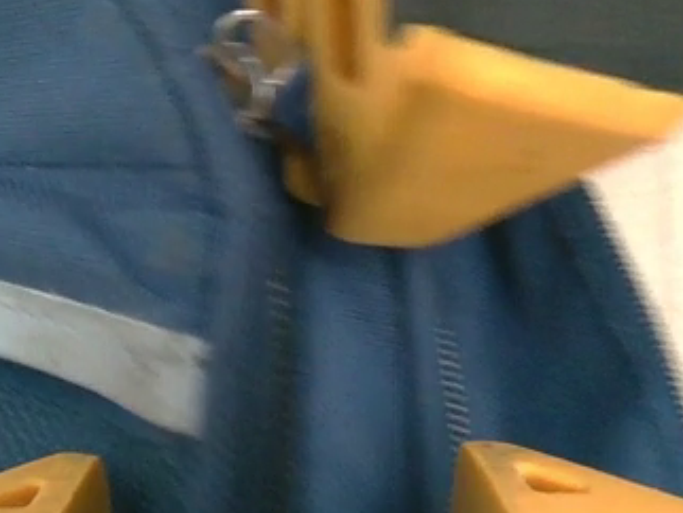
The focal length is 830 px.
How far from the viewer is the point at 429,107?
6.9cm

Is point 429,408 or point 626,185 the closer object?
point 429,408

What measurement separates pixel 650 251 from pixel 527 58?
0.459 ft

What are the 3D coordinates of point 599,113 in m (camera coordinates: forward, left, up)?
(0.073, -0.022, 0.012)

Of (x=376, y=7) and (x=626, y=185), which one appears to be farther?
(x=626, y=185)

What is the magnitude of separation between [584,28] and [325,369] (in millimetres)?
52

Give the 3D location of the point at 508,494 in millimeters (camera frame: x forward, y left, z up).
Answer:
(80, -15, -22)

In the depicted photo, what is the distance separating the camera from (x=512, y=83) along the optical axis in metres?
0.068

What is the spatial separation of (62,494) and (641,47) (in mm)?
66

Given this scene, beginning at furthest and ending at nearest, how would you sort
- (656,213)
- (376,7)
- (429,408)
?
(656,213)
(429,408)
(376,7)

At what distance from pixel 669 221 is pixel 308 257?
122 mm

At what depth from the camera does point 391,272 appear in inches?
4.49

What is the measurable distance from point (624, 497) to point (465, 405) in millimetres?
40

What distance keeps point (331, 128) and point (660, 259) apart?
0.435ft

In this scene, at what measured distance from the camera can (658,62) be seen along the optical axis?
0.238ft

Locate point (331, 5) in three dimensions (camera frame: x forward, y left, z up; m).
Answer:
(0.074, 0.001, 0.023)

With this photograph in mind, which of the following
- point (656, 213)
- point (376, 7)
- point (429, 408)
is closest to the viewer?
point (376, 7)

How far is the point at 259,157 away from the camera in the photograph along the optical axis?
9.5cm

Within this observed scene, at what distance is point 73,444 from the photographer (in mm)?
99

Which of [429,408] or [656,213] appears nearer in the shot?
[429,408]

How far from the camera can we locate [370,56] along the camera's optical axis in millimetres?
69

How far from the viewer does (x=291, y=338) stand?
9.9 centimetres

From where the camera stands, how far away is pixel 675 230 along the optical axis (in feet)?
0.640
